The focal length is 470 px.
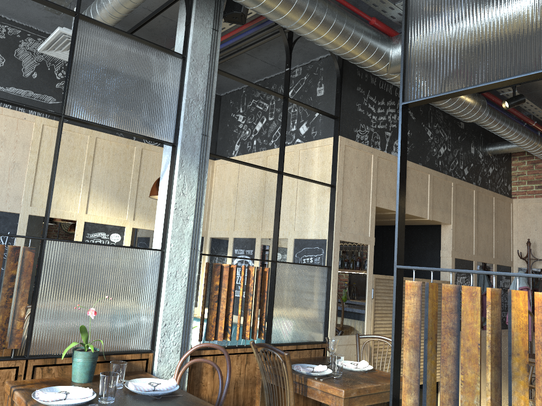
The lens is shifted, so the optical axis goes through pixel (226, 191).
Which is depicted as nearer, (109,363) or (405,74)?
(405,74)

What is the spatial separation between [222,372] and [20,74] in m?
3.04

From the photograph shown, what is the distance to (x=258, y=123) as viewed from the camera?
4.87 meters

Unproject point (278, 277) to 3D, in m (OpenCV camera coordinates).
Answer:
(0.38, 0.64, 3.45)

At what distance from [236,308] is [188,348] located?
5.95 feet

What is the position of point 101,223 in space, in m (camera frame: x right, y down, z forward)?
(-1.19, 0.31, 4.45)

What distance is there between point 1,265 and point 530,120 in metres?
5.33

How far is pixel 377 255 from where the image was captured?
22.0 ft

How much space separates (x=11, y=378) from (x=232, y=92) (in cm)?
384

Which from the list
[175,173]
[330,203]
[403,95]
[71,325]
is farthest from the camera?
[330,203]

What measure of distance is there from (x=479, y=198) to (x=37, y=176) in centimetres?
486

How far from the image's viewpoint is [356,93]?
416 cm

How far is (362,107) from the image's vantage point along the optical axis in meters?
4.20

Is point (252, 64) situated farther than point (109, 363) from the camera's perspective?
Yes

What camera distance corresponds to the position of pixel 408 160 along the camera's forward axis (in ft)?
15.2

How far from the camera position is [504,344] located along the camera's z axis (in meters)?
5.63

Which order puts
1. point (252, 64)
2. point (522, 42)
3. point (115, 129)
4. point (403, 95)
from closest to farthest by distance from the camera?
point (522, 42) → point (403, 95) → point (115, 129) → point (252, 64)

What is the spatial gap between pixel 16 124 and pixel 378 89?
3288 mm

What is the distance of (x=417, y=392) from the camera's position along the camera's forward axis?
1704 millimetres

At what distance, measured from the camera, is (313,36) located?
3057 mm

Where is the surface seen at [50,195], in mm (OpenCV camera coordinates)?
(-927, 23, 2447)

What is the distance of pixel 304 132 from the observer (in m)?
4.31

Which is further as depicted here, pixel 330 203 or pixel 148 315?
pixel 330 203
